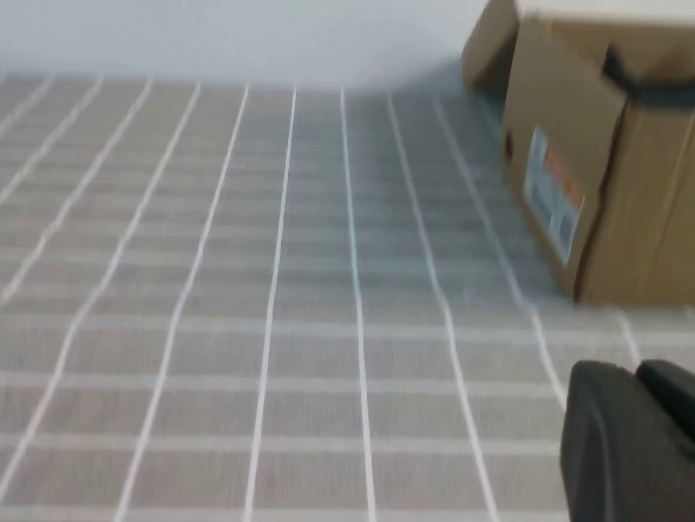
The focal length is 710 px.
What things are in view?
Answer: In view are a grey surface with a grid of white lines, a brown cardboard box with a label, a pale wall and part of a black gripper.
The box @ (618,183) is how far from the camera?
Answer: Close to 37.4 centimeters.
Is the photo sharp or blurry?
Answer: The photo is rather blurry, with soft edges throughout.
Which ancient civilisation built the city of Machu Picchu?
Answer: The Inca civilisation built Machu Picchu, in the 15th century.
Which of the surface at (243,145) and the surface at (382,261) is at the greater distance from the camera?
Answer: The surface at (243,145), I'd say.
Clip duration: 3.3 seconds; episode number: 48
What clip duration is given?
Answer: The clip duration given is 3.3 seconds.
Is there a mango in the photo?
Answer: No, there is no mango in the photo.
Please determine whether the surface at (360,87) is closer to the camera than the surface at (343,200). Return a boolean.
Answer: false
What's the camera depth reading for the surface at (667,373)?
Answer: It's roughly 10.4 centimeters from the lens.
